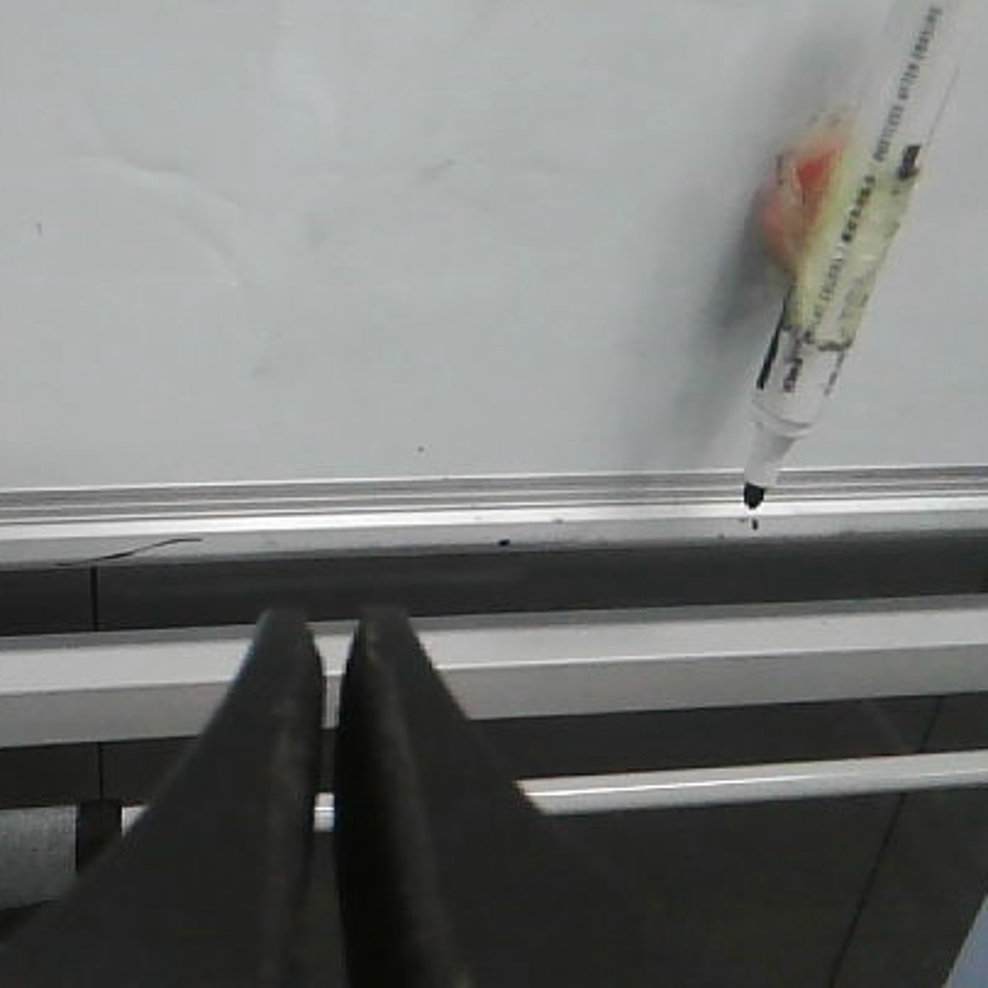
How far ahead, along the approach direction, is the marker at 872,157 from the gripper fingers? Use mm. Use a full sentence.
Along the tool axis, the marker at 872,157 sits beyond the tool tip by 138 mm.
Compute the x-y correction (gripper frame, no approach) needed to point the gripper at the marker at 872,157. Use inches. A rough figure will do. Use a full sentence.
The alignment correction needed for the marker at 872,157 in the end effector's frame is 4 in right and 1 in up.
